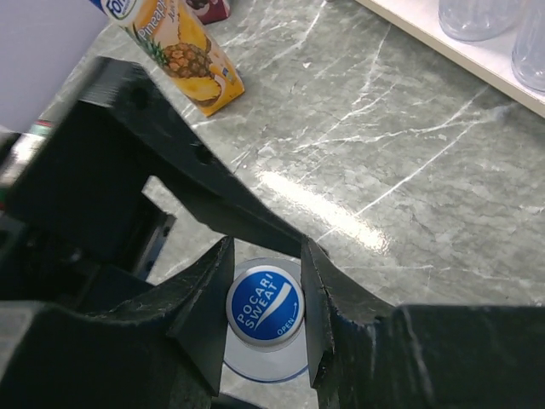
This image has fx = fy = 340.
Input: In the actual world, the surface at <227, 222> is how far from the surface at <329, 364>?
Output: It comes to 11.2 cm.
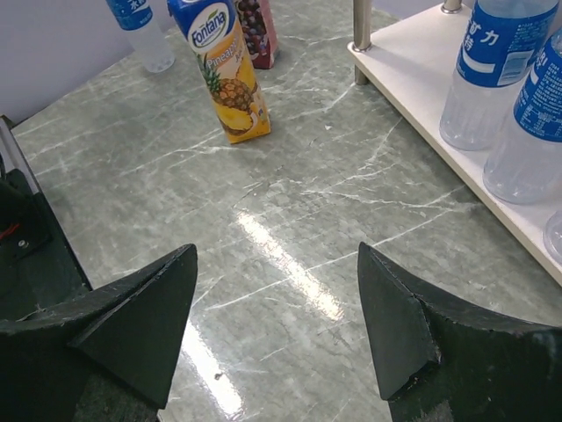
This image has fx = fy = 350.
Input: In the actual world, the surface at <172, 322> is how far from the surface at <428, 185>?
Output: It comes to 41.9 cm.
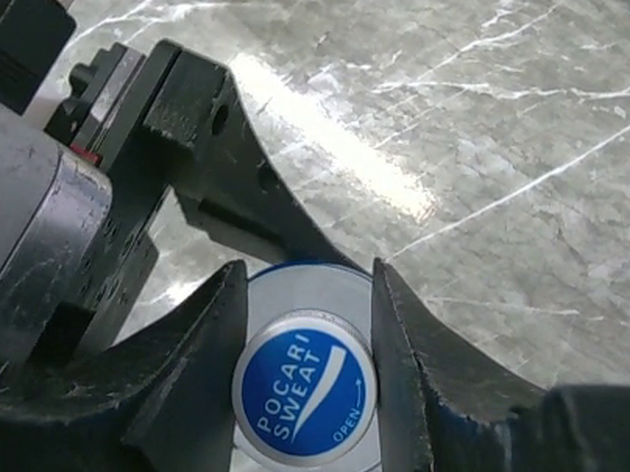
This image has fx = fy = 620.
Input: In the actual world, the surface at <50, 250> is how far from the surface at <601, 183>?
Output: It comes to 35.8 cm.
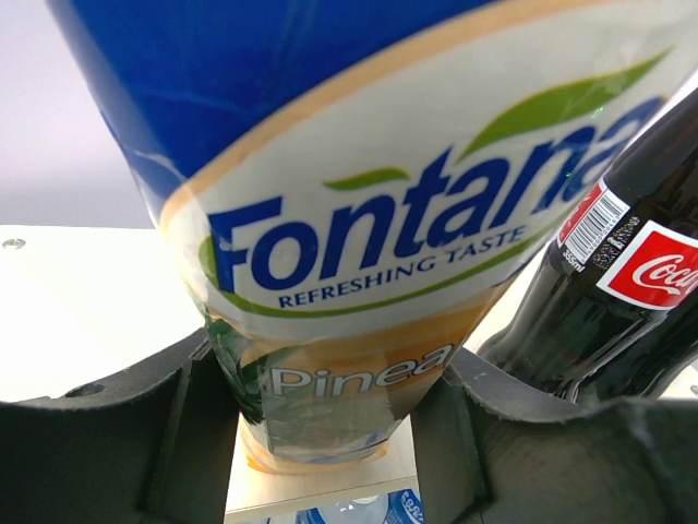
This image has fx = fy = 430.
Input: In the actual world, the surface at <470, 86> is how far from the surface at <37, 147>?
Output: It comes to 31.8 cm.
